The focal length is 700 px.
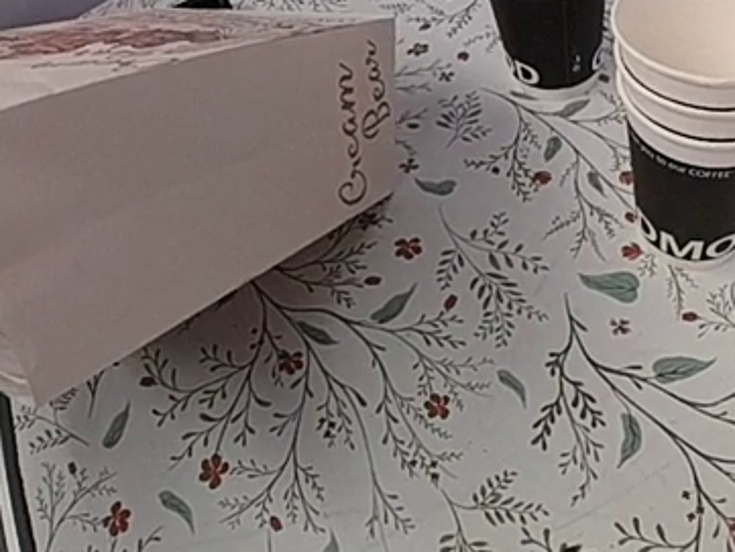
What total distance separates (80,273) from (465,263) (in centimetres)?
21.9

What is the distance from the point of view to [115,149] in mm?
241

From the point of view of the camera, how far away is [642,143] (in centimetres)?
29.4

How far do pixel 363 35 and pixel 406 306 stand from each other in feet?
0.49

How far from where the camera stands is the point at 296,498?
333mm

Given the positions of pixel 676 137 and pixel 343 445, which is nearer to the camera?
pixel 676 137

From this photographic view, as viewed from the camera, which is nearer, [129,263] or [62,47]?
[129,263]

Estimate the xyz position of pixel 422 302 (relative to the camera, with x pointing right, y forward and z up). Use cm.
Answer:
(3.0, 38.3, -1.5)

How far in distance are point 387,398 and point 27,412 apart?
0.779ft

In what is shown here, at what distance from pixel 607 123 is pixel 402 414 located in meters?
0.23

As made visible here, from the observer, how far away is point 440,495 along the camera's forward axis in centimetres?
31.5

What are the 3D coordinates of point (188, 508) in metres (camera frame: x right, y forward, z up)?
(-0.094, 0.344, -0.122)

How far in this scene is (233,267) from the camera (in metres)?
0.31

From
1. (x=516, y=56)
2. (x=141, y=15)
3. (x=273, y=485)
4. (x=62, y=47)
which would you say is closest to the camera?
(x=62, y=47)

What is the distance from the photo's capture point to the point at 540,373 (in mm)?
340

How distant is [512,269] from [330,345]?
0.356 ft

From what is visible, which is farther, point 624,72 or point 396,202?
point 396,202

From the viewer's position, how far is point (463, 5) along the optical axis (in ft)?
1.80

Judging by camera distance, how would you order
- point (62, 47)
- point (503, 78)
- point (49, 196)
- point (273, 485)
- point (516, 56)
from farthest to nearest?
point (503, 78) → point (516, 56) → point (273, 485) → point (62, 47) → point (49, 196)

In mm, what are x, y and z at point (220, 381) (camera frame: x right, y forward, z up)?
(-83, 387, -60)

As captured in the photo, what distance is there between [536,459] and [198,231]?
0.18 metres

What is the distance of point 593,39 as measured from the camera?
1.346 feet

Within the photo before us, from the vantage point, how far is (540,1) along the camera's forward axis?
378 millimetres
